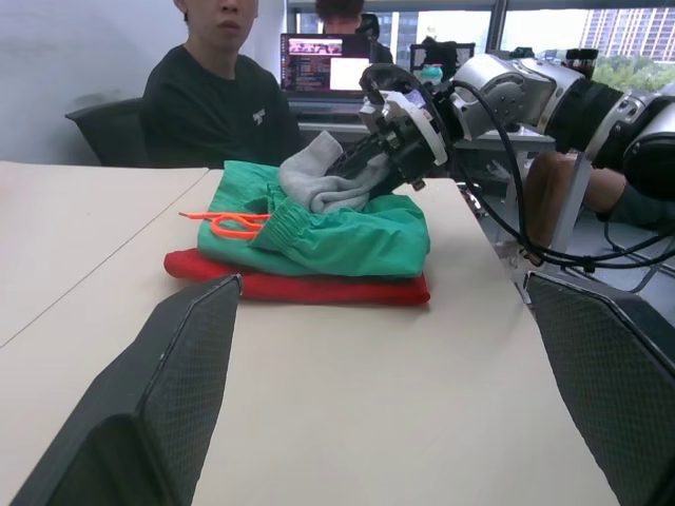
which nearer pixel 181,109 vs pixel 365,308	Pixel 365,308
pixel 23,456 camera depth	21.0 centimeters
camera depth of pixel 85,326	30.7 centimeters
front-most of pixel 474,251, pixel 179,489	Pixel 179,489
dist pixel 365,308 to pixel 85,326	21.3 centimeters
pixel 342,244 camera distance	33.1 centimeters
